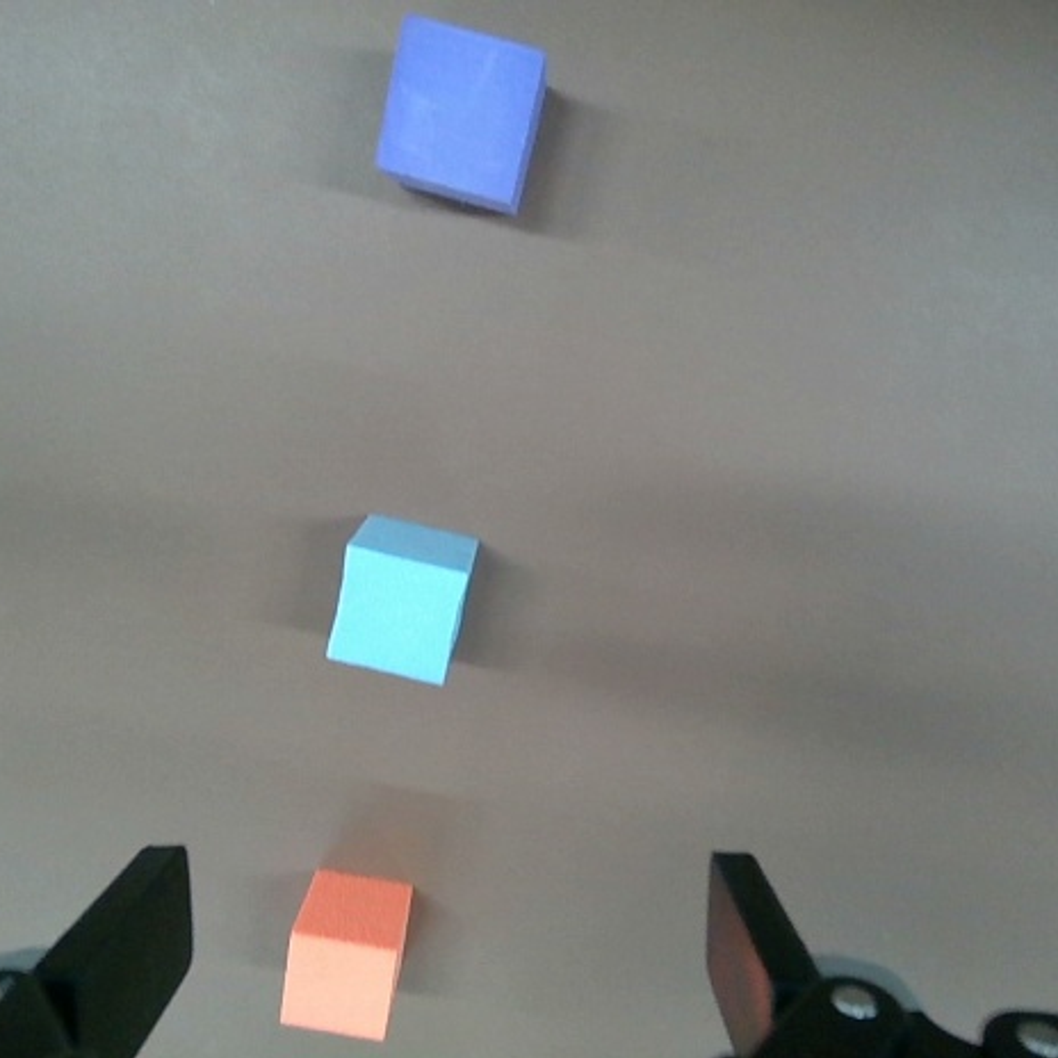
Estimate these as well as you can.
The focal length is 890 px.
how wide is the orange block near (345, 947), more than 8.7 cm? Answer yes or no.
no
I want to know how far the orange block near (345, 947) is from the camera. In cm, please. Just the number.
49
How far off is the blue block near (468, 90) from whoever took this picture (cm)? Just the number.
36
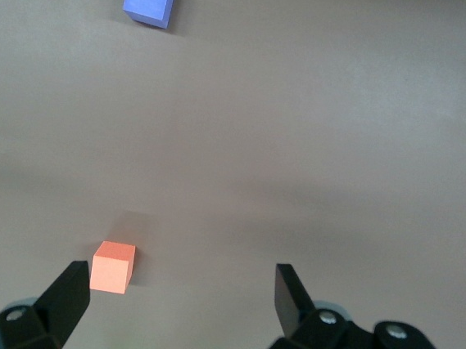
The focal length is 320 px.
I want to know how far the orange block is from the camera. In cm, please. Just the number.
54
